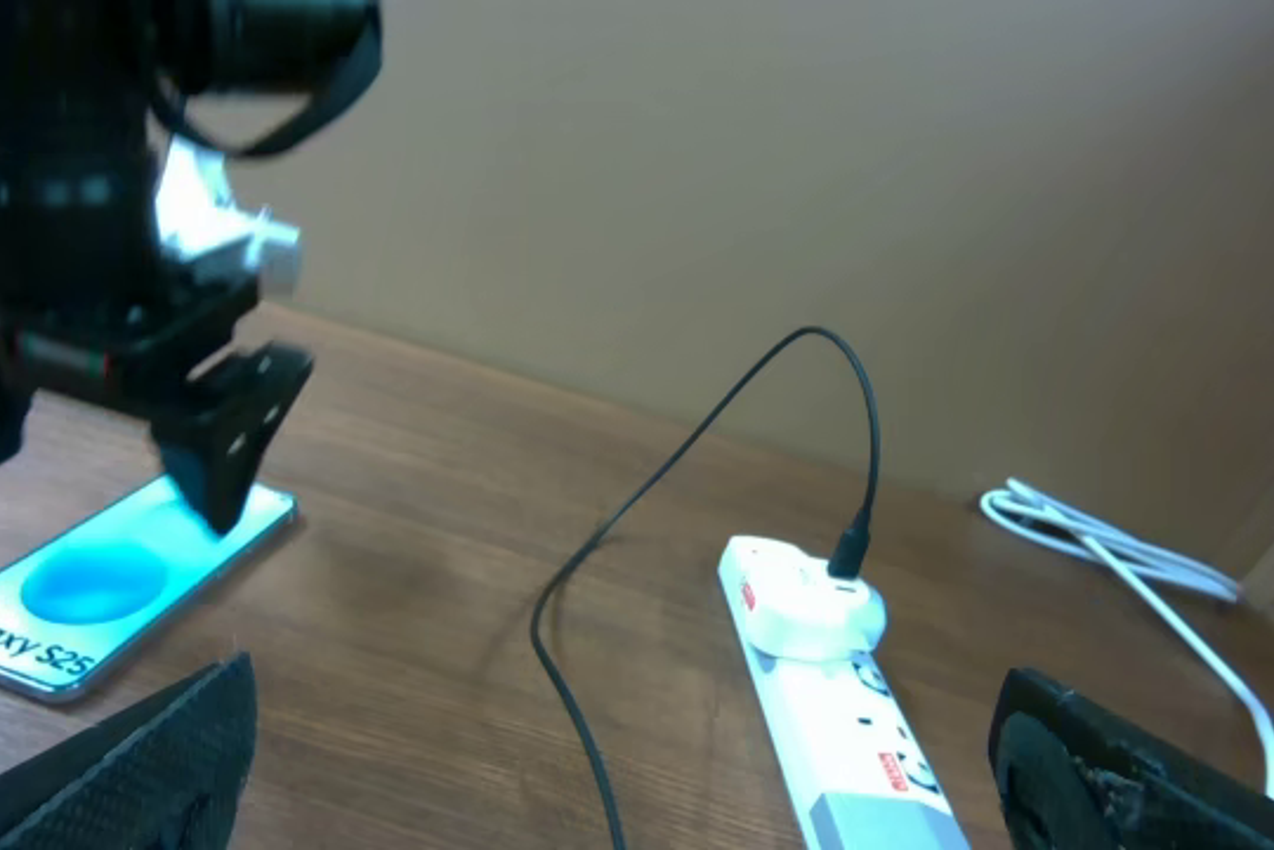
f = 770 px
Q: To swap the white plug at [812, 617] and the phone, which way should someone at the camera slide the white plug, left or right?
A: left
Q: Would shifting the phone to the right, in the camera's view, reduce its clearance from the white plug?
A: yes
